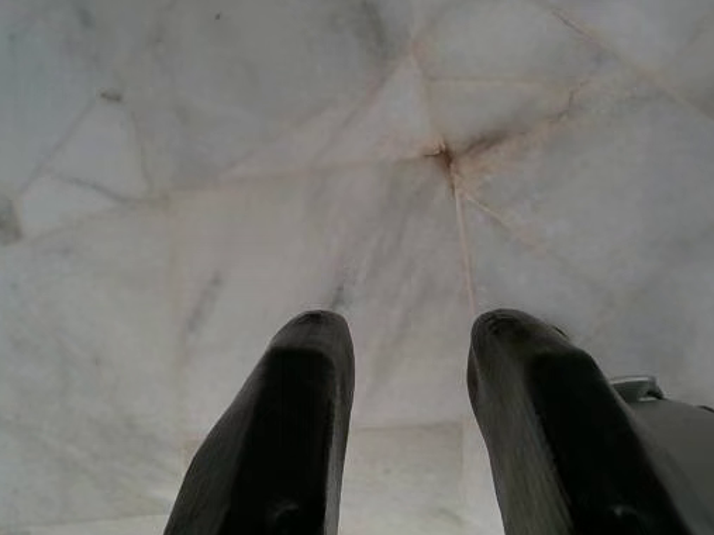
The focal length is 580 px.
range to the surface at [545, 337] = 8 cm
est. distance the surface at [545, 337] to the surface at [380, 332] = 62 cm
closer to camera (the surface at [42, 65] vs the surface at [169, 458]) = The surface at [169, 458]
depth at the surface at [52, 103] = 87 cm
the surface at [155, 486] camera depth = 74 cm
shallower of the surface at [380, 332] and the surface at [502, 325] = The surface at [502, 325]
